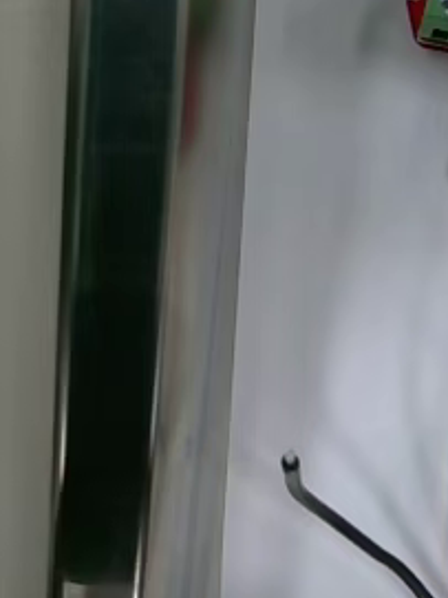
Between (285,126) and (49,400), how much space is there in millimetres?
54

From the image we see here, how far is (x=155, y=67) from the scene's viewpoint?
3.31 inches

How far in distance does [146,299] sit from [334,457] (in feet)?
0.169

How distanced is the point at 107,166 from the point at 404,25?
0.047 meters

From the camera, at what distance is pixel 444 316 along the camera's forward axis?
0.405 ft

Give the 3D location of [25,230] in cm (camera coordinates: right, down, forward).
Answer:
(-2.8, -1.0, 12.2)

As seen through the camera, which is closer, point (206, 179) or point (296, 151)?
point (206, 179)

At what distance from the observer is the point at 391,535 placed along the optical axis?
13.5 centimetres

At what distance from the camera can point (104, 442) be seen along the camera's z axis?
0.317 feet

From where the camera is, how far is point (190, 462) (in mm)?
106

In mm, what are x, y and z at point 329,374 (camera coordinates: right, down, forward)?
(15, 11, 126)

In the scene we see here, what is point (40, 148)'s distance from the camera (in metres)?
0.119

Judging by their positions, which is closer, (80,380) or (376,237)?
(80,380)

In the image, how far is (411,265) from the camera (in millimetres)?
121

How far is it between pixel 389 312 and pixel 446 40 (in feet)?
0.122

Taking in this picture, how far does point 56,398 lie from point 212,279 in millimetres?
23

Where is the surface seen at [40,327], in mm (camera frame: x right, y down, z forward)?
(-27, 4, 127)

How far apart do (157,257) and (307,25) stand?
4.1 centimetres

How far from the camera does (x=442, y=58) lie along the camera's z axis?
113 millimetres

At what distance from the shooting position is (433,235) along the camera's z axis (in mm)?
120
